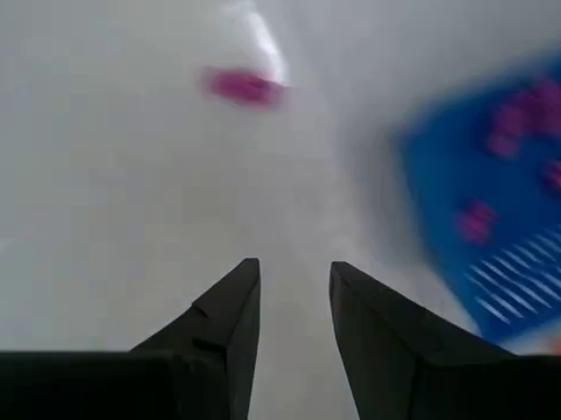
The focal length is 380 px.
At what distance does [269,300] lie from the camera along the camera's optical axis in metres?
0.213

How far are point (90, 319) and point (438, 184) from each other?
0.204 meters

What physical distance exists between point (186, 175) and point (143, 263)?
53 millimetres

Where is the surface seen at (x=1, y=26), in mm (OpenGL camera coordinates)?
(-137, 90, -175)

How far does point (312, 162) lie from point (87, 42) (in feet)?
0.427

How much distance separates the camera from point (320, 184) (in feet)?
0.683

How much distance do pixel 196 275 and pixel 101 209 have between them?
0.204ft

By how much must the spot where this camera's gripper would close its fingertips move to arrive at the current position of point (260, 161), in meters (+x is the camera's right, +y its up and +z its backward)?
(-0.016, 0.045, -0.092)

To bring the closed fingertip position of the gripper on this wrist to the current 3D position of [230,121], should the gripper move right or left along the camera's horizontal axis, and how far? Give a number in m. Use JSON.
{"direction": "left", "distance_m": 0.031}

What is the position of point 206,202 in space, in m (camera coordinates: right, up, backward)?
(-0.040, 0.004, -0.201)

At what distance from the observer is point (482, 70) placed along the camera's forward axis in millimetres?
213

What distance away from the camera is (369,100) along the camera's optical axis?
20.6 centimetres

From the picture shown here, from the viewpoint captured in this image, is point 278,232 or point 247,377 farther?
point 278,232

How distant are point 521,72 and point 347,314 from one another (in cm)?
20.4

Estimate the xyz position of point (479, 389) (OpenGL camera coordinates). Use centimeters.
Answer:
(2.2, -2.0, -4.3)

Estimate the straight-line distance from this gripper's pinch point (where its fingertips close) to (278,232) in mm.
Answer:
99

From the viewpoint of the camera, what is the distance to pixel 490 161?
207 mm

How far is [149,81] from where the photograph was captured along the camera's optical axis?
7.42 inches

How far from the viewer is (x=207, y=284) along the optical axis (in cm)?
20.6

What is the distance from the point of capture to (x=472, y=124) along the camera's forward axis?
0.204 meters

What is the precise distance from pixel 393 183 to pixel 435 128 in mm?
36

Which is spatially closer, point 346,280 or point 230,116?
point 346,280

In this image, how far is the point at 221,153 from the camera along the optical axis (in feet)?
0.651

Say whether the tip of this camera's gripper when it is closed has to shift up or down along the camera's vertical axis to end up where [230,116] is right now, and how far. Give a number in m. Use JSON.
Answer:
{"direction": "up", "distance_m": 0.069}
